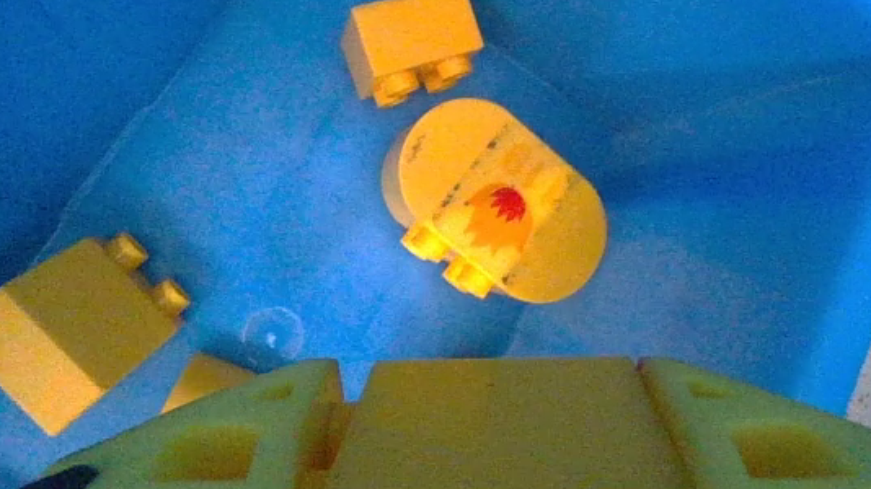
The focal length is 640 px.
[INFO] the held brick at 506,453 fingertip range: 24mm
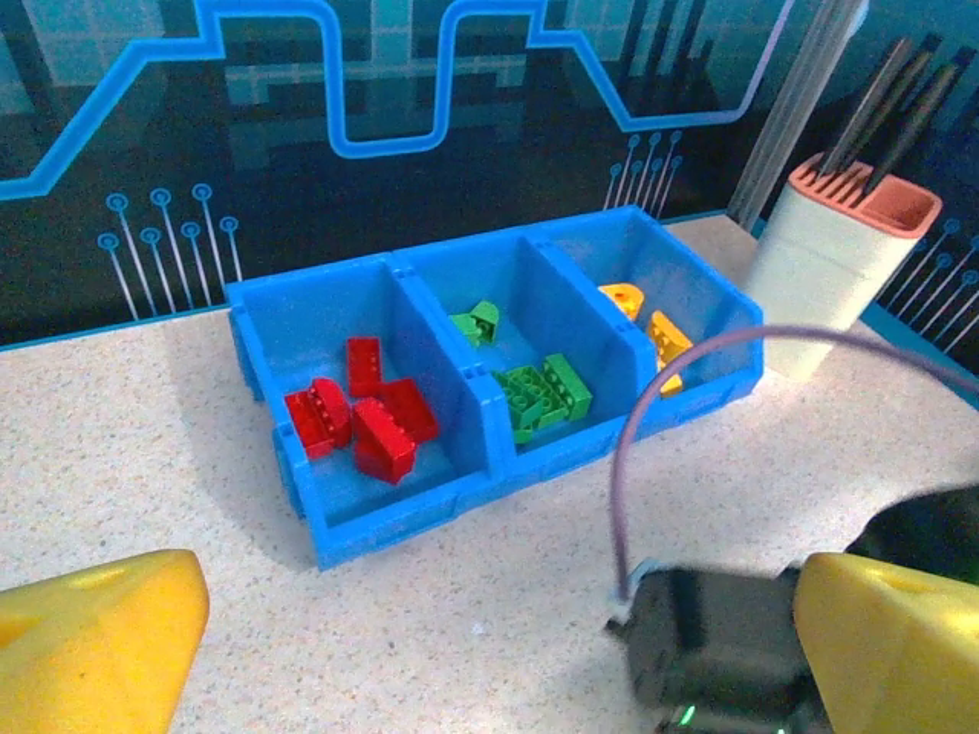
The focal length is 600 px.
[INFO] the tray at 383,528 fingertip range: 358mm
